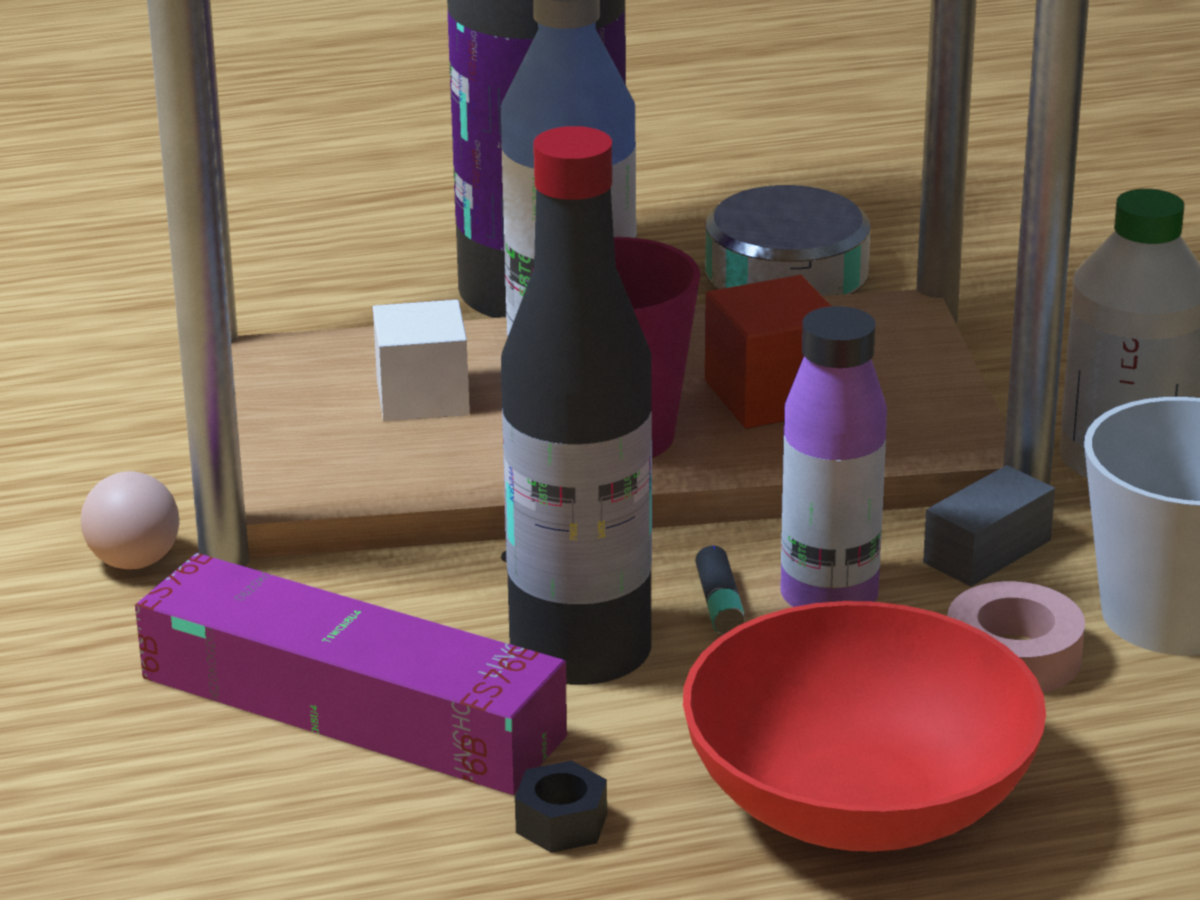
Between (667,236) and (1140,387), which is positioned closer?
(1140,387)

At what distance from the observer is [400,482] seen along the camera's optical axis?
1.307 meters

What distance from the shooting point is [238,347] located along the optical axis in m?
1.419

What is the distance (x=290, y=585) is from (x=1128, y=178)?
0.631 m

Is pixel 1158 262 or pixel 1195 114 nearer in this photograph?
pixel 1158 262

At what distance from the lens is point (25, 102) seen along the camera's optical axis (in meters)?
1.724

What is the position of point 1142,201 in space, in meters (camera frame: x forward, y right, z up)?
(1.294, 0.242, 0.111)

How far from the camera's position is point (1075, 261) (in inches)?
60.25

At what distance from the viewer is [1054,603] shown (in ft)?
3.984

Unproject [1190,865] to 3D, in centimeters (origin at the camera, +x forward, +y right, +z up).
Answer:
(109.4, 22.2, -15.6)

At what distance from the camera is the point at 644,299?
1338 mm

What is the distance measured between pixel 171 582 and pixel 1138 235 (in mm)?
450

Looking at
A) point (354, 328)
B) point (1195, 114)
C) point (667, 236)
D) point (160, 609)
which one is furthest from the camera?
point (1195, 114)

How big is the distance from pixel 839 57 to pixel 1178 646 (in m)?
0.653

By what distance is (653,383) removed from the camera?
1.296 m

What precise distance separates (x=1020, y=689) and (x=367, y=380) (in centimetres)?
39.9

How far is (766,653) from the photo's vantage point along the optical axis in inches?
45.80
